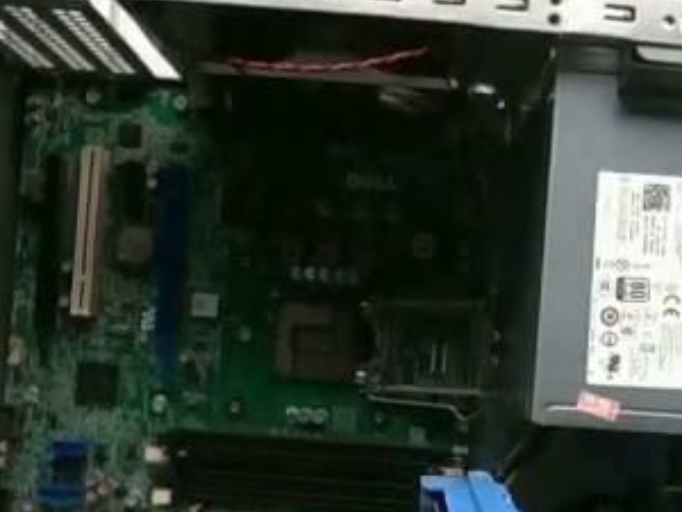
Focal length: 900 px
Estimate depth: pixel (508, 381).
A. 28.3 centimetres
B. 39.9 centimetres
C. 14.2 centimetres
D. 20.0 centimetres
B.

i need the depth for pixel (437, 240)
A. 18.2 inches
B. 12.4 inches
A.

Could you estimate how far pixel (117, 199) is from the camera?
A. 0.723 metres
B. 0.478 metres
B.

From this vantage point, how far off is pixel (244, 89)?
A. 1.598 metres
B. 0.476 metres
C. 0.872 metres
B.

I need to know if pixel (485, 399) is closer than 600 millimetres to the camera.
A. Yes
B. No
A.

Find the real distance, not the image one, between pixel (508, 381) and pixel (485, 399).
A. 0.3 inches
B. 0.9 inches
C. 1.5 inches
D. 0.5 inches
C.

